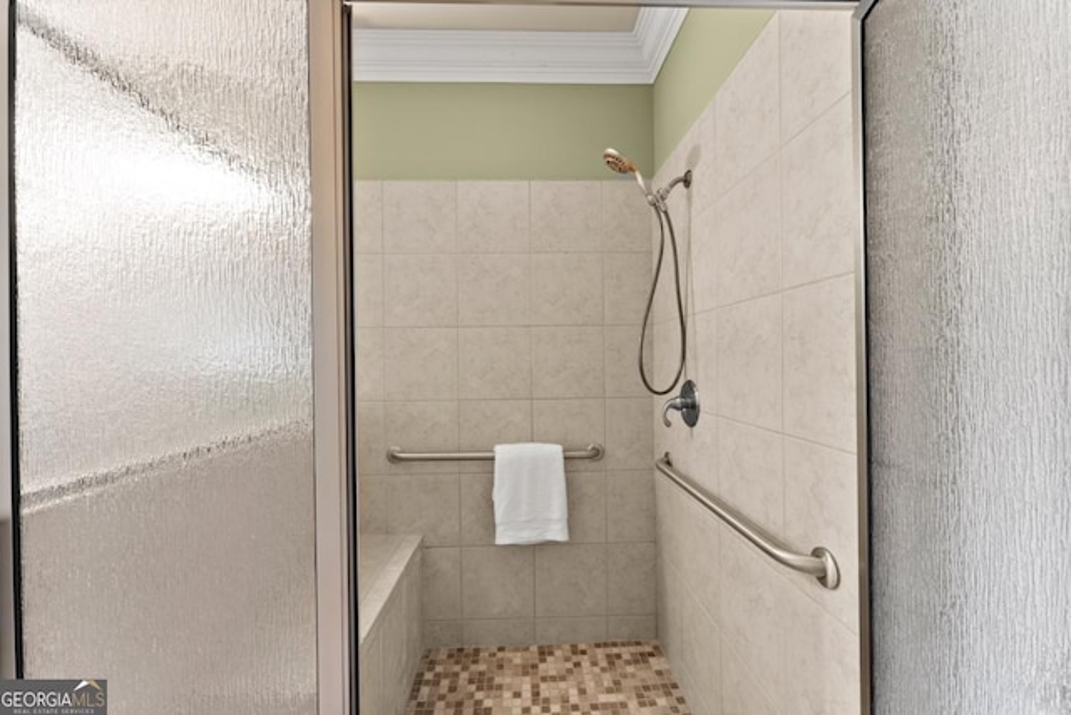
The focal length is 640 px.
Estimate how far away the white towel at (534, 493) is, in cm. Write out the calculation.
Opposite edges: (532, 442), (532, 544)
Real size ≈ 35.1 cm
Size in pixels = 544 - 442 = 102 px
Distance from the camera = focal length * real size / size in pixels = 640 * 35.1 / 102 = 220.2 cm
